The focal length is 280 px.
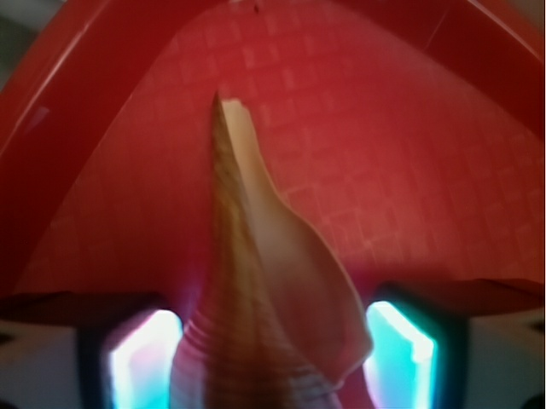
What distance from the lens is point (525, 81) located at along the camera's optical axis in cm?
6.7

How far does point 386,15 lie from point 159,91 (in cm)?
6.4

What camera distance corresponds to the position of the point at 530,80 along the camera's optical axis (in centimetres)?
6.7

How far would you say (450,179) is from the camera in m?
0.07

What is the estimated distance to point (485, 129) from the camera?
0.07 meters

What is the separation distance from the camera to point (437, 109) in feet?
0.24

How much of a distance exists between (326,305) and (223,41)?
0.07m

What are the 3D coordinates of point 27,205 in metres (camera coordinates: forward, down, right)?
(0.060, -0.001, -0.053)

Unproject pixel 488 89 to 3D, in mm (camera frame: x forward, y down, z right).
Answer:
(74, -34, 65)

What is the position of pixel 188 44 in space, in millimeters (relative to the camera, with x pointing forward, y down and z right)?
(72, -43, -19)

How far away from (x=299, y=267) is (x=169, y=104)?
5.2 centimetres

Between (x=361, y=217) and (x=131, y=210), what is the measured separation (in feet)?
0.19

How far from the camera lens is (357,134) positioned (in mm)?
73

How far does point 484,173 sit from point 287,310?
66 millimetres

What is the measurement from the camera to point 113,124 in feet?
0.23

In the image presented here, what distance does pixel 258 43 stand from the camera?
73 mm

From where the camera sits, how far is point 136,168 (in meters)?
0.07

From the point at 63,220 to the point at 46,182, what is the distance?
10mm
